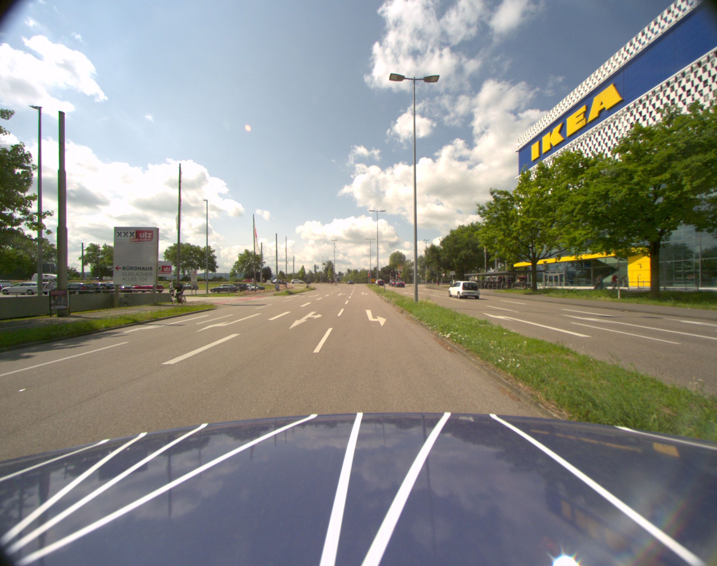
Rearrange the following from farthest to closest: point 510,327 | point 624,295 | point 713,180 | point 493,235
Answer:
point 493,235
point 624,295
point 713,180
point 510,327

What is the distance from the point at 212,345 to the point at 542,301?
2265 centimetres

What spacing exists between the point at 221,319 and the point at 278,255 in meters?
33.4

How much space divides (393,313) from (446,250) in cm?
4529

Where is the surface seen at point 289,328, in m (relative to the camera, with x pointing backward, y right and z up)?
(-9.50, -2.52, -1.65)

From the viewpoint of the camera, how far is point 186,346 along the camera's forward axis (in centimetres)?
739

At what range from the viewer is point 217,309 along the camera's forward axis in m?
17.8

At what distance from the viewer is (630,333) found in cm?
788

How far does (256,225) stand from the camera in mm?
37532

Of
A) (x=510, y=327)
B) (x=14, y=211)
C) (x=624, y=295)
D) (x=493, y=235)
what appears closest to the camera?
(x=510, y=327)

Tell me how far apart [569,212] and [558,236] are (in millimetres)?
8034

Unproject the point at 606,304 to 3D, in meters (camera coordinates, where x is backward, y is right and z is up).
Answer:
(-17.07, 16.49, -1.42)

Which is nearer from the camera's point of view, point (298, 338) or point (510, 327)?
point (298, 338)

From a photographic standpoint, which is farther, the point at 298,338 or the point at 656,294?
the point at 656,294

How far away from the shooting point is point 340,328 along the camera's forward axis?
9158 millimetres

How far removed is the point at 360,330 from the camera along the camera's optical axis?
8.88m

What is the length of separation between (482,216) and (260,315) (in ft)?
94.2

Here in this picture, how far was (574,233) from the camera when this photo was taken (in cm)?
2128

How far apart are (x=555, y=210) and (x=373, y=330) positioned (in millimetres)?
26854

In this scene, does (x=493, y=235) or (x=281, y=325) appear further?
(x=493, y=235)

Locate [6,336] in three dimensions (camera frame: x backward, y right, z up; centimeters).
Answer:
(-806, -1085, -166)

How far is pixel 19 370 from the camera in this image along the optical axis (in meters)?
5.76

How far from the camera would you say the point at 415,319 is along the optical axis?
938cm
